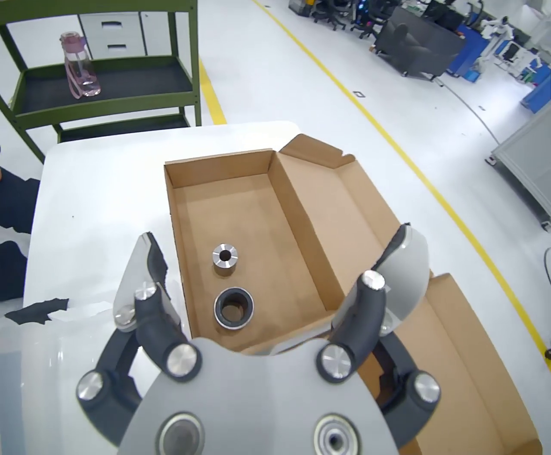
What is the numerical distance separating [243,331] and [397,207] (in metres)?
1.30

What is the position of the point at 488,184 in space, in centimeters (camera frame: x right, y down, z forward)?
(183.5, -28.2, 154.8)

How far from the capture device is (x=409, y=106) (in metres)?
1.99

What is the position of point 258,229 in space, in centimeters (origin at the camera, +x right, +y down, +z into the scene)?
(-1.8, 2.2, 38.9)

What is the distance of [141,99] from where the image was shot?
0.74 meters

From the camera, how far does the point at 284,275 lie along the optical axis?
1.157 ft

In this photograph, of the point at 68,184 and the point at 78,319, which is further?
the point at 68,184

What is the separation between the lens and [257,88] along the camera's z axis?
5.605 ft

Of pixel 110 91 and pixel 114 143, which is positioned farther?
pixel 110 91

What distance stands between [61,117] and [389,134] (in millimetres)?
2027

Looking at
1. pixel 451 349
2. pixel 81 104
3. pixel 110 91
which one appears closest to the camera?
pixel 451 349

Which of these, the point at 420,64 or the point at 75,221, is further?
the point at 420,64

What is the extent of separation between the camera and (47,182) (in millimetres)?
374

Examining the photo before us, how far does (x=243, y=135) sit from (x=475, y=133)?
2.76 metres

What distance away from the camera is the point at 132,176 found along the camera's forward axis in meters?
0.41

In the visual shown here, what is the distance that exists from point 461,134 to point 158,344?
2.83m

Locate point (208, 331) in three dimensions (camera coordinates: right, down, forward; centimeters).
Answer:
(-8.7, 16.6, 29.5)

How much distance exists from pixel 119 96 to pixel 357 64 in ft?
8.65

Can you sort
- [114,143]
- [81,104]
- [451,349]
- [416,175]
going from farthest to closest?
[416,175] > [81,104] > [114,143] > [451,349]

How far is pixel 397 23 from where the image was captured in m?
2.25

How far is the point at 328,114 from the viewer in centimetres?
167.0

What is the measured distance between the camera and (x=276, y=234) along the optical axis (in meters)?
0.39

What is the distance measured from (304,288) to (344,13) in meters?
4.74
